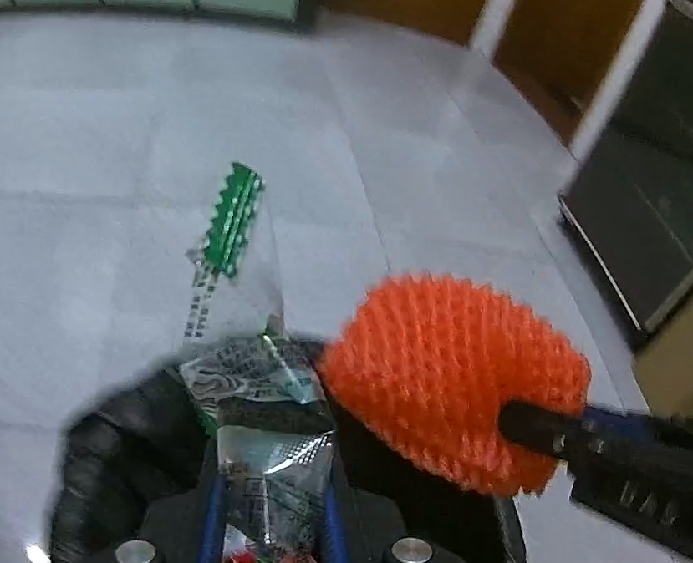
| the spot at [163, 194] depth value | 947 millimeters |
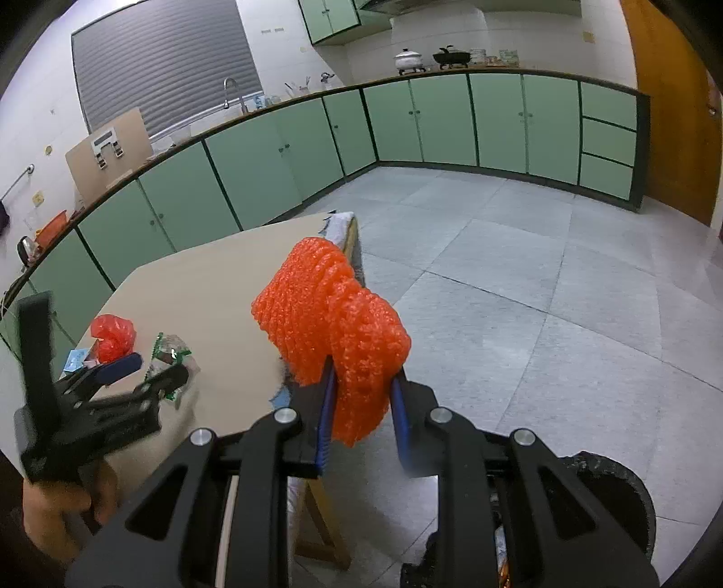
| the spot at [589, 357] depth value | 592 millimeters |
